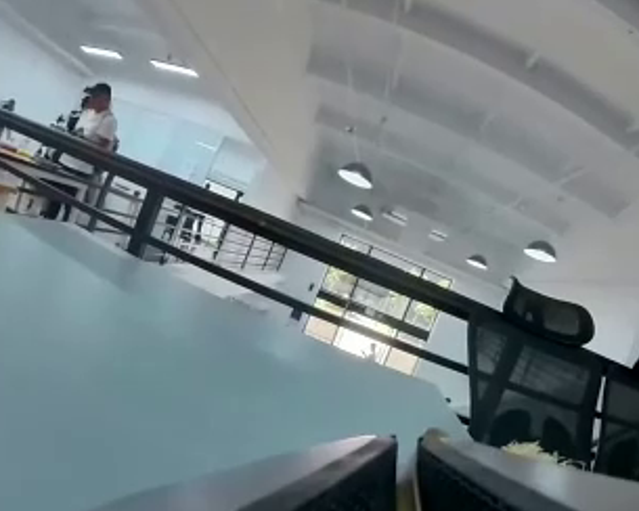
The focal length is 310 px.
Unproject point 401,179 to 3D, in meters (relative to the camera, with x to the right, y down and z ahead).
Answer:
(1.595, -1.575, 6.208)

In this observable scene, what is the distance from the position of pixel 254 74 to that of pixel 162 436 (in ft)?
14.523

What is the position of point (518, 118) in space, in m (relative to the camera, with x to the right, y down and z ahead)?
(2.487, -1.892, 3.470)

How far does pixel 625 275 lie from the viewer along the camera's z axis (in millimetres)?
3731

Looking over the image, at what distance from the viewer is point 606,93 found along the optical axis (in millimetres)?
2371

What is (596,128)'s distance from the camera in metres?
2.781

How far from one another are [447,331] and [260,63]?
540.1 centimetres

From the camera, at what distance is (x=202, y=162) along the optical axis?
18.797ft

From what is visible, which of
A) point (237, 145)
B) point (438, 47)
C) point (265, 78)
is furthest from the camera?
point (237, 145)

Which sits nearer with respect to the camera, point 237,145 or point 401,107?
point 401,107

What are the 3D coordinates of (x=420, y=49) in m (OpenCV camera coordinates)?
(1.069, -2.513, 3.360)

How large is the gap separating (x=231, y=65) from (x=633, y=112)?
4600 millimetres

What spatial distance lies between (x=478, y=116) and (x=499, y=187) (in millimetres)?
1627

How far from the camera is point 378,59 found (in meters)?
3.847

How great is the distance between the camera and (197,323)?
24.37 inches

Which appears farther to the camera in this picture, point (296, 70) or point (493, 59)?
point (296, 70)

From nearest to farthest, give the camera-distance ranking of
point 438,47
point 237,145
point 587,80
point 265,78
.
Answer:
point 587,80, point 438,47, point 265,78, point 237,145

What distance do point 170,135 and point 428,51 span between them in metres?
4.554

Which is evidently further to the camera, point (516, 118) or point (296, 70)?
point (296, 70)

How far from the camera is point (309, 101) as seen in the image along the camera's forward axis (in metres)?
5.288

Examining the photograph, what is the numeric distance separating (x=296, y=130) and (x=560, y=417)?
18.843ft

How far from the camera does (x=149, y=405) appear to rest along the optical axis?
12.42 inches

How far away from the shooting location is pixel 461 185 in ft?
17.847
